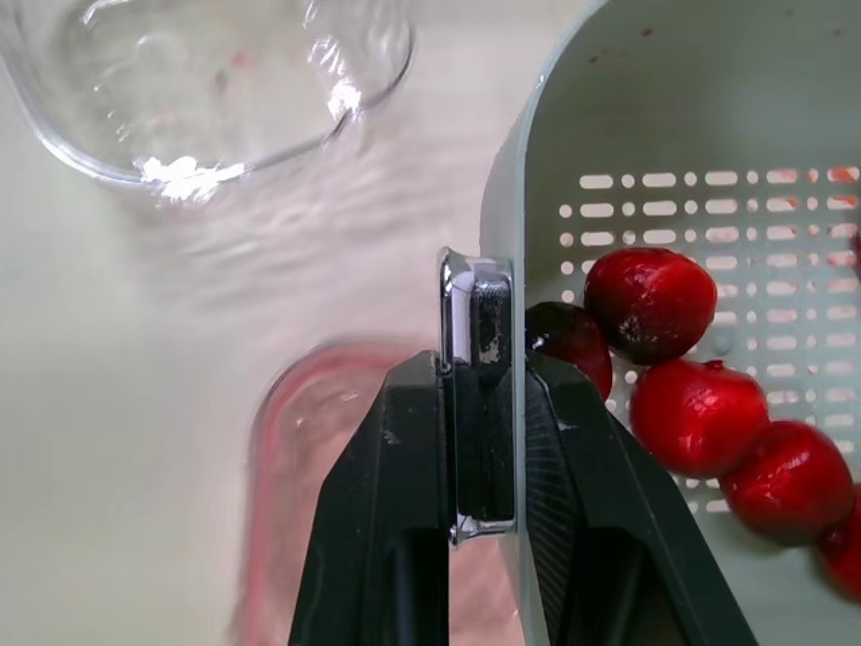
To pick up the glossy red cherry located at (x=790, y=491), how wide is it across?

Around 29mm across.

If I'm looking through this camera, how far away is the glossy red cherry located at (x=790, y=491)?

Looks like 128mm.

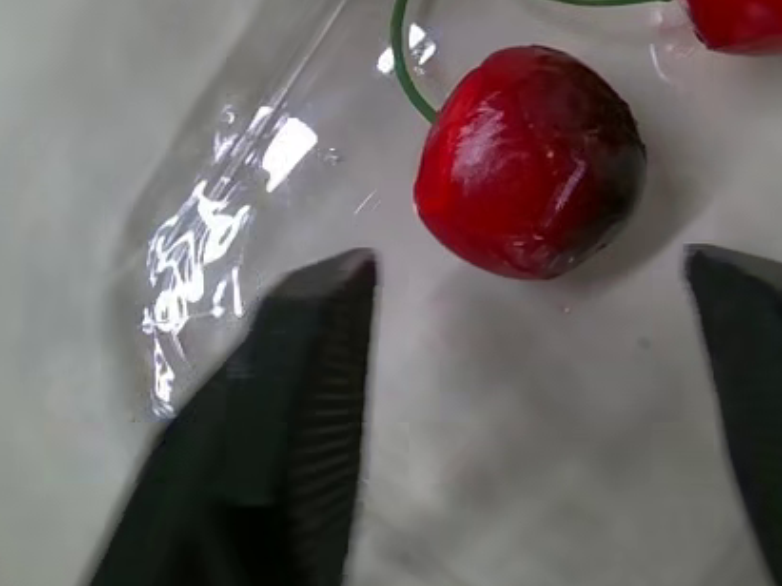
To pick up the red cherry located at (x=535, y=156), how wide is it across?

Around 30mm across.

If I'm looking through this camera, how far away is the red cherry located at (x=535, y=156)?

Looks like 98mm.

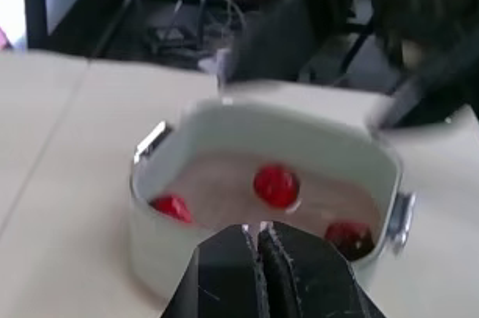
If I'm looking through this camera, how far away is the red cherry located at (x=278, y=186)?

Looks like 399mm.

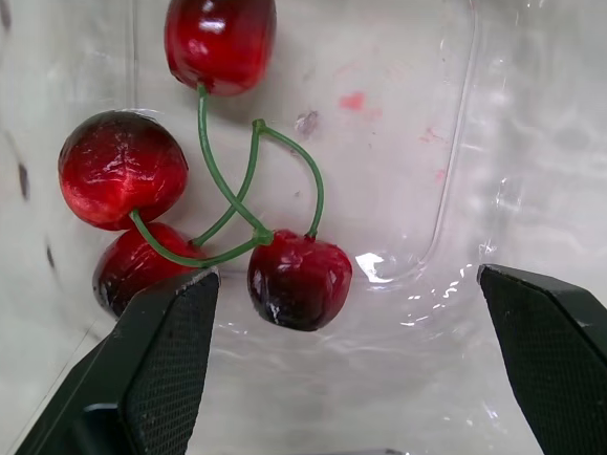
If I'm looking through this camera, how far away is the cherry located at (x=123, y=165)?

Looks like 98mm.

